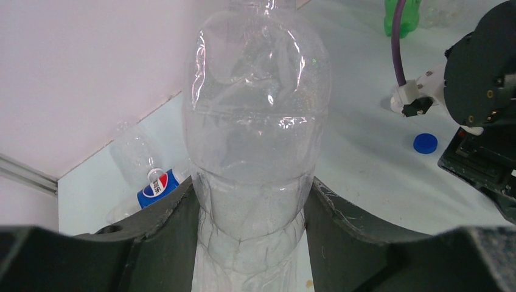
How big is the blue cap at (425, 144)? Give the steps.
True size ≈ 3.1 cm
Opposite edges: (423, 153), (428, 133)
Size in pixels = sqrt((428 - 423)^2 + (153 - 133)^2) = 21 px
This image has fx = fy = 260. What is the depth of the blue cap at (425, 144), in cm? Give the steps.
Depth = focal length * true size / size in pixels = 260 * 3.1 / 21 = 38.4 cm
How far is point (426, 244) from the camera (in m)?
0.046
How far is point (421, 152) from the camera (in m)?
0.384
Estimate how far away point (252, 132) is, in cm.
8.9
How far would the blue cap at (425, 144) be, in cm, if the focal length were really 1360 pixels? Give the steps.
Depth = focal length * true size / size in pixels = 1360 * 3.1 / 21 = 200.8 cm
